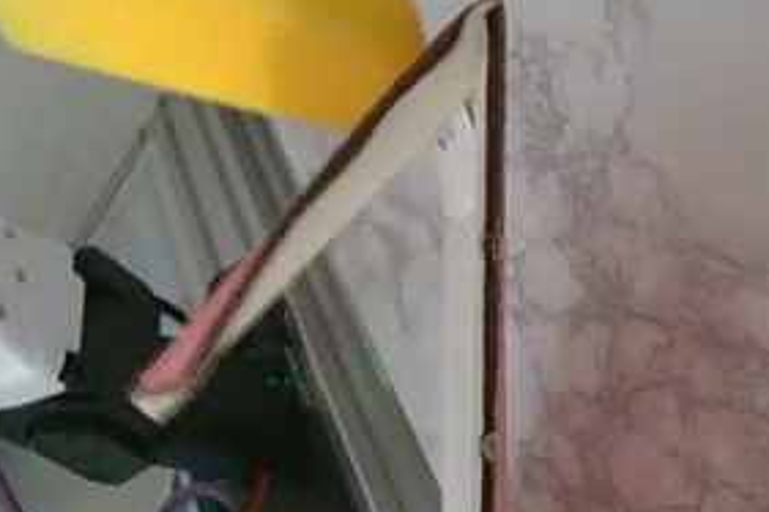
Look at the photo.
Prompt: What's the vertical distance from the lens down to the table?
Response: 30.2 centimeters

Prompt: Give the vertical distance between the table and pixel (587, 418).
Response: 0.0 centimeters

